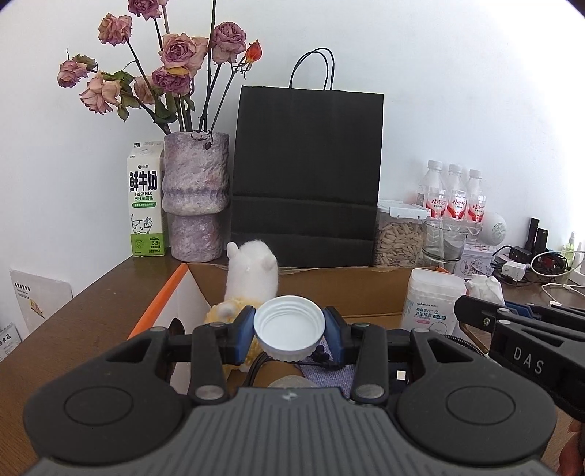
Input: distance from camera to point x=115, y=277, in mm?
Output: Around 402 mm.
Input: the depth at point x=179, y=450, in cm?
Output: Around 3.8 cm.
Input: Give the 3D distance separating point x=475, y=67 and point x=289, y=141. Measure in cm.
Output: approx 54.9 cm
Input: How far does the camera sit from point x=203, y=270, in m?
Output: Its depth is about 0.303 m.
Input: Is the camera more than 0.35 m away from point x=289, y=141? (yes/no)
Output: Yes
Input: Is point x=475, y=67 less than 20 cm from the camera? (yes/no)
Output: No
